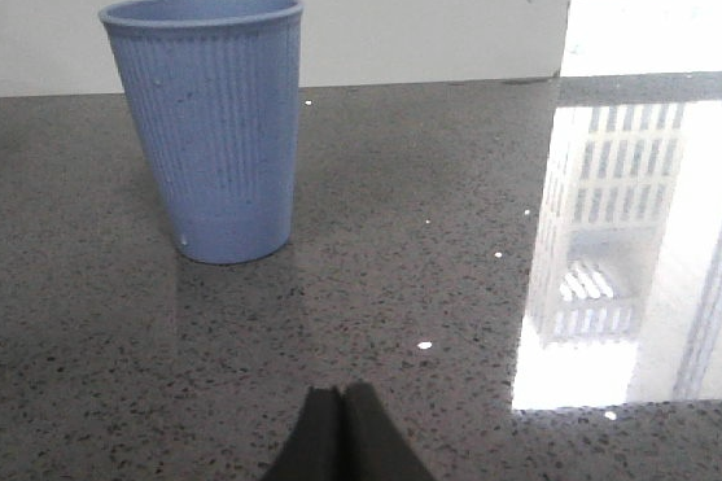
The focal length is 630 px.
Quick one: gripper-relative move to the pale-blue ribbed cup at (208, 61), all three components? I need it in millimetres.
49 left, then 57 up, then 149 forward
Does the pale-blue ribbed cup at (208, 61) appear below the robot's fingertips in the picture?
no
